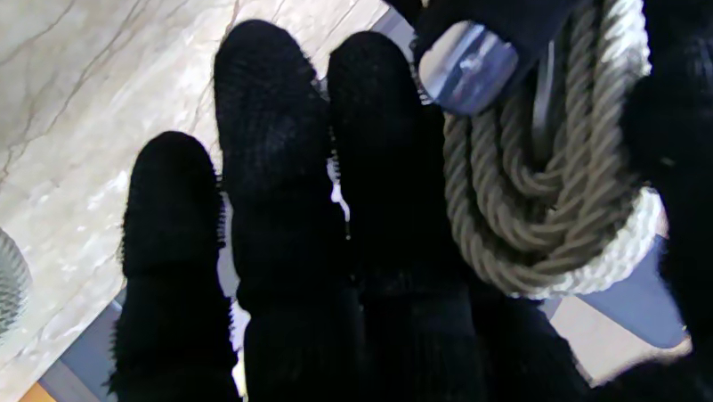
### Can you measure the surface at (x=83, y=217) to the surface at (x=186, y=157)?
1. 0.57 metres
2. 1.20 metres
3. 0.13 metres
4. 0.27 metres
4.

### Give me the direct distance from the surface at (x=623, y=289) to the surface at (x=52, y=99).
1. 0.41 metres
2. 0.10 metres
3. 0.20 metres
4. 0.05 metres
1.

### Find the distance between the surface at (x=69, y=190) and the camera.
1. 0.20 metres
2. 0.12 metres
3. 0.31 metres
3.

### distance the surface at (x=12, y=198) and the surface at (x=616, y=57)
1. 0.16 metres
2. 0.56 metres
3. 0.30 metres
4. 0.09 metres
3.

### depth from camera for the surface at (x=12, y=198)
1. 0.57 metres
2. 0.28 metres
2.

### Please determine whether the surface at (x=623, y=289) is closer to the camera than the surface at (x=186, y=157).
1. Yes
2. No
2.

